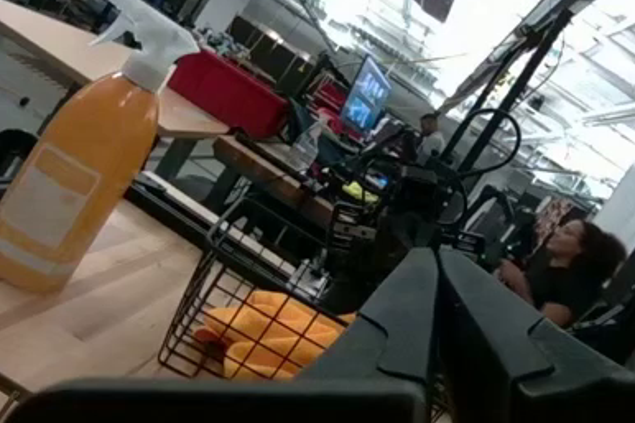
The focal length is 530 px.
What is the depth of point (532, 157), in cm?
497.2
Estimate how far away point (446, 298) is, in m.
0.087
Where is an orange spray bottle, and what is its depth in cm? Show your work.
Pixel: (86, 160)
Edges: (15, 283), (163, 15)
Apparent span = √((163 - 15)² + (283 - 15)²) = 306 px
Physical span ≈ 25.9 cm
Depth = focal length · physical span / apparent span = 530 · 25.9 / 306 = 44.9 cm
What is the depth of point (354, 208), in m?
0.625
